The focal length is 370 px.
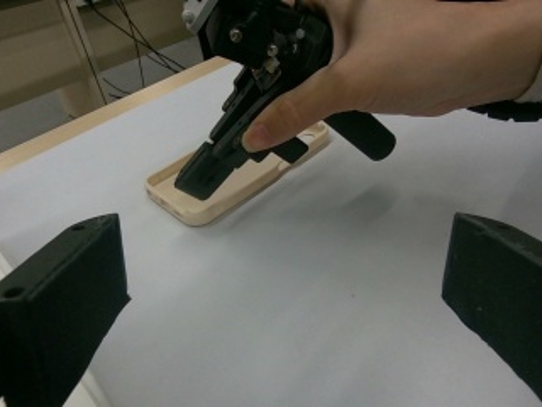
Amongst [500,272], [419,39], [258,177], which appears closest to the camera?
[500,272]

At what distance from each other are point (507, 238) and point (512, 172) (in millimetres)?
259

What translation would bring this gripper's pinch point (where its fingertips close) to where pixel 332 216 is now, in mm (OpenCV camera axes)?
(40, 3, 159)

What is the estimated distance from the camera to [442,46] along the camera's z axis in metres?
0.18

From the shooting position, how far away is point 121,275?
92 mm

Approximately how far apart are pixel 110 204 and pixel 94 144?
12.1cm

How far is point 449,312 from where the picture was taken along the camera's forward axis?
20.4 cm

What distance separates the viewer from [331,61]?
198 millimetres

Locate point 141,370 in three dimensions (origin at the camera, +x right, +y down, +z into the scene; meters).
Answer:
(-0.068, 0.088, 0.189)

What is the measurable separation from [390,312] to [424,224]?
7.9 cm

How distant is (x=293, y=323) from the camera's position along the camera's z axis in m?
0.21

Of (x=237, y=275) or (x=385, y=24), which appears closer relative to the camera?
(x=385, y=24)

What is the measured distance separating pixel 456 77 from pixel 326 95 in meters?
0.06

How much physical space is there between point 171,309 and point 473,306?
0.17 m

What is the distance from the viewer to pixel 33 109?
2.21m

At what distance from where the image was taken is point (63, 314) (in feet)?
0.22

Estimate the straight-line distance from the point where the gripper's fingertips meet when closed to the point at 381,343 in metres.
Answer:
0.12

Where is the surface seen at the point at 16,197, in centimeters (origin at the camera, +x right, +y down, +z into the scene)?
(-23.2, -0.5, 32.1)

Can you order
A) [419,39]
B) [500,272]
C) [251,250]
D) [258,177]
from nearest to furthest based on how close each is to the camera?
1. [500,272]
2. [419,39]
3. [251,250]
4. [258,177]

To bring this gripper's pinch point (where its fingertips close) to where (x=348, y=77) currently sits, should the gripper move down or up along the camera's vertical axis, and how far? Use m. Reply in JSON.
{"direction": "up", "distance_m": 0.069}

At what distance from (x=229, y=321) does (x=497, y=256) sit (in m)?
0.16

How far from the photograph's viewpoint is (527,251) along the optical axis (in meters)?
0.07

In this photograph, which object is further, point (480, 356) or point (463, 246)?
point (480, 356)

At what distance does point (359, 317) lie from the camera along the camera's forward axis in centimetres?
20.6

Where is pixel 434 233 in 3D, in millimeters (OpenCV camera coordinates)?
(109, 20, 250)

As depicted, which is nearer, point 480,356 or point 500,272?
point 500,272

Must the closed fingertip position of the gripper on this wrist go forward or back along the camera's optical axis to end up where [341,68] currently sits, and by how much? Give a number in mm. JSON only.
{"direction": "forward", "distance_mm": 70}
